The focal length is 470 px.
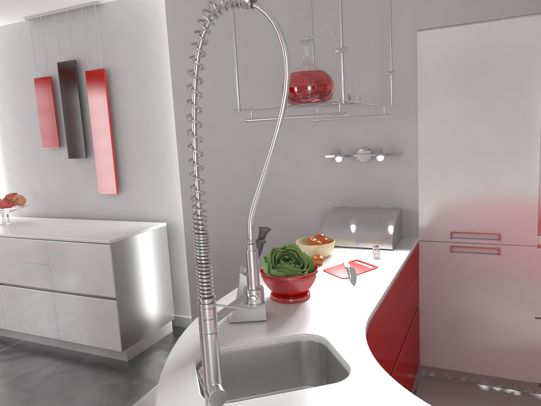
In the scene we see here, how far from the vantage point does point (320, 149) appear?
2.88 m

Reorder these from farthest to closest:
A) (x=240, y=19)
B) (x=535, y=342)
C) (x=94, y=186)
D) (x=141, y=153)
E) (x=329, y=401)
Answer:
(x=94, y=186) → (x=141, y=153) → (x=240, y=19) → (x=535, y=342) → (x=329, y=401)

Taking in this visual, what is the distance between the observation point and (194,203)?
3345mm

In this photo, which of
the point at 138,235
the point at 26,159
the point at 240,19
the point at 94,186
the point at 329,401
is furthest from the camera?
the point at 26,159

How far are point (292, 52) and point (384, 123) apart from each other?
0.72 metres

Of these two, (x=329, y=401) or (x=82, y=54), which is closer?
(x=329, y=401)

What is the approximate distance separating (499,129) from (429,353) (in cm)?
136

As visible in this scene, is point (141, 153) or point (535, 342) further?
point (141, 153)

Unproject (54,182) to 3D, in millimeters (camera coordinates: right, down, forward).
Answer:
(-1940, -188, 4212)

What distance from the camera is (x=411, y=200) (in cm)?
270

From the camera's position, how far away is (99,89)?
12.3ft

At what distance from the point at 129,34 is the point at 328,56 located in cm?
171

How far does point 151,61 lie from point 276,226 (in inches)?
63.7

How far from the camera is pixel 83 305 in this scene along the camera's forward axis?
332cm

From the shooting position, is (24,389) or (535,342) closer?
(535,342)

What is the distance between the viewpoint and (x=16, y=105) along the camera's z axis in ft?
14.0

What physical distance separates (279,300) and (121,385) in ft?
5.61

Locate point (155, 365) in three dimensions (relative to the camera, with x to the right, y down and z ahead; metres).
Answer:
(-0.79, 1.11, 3.21)

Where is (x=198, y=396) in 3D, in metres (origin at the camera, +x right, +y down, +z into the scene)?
(-0.18, 0.49, 1.19)

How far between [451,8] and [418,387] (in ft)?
6.99

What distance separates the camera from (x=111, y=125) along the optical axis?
383 centimetres

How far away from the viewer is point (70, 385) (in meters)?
3.00

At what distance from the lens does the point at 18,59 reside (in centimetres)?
416
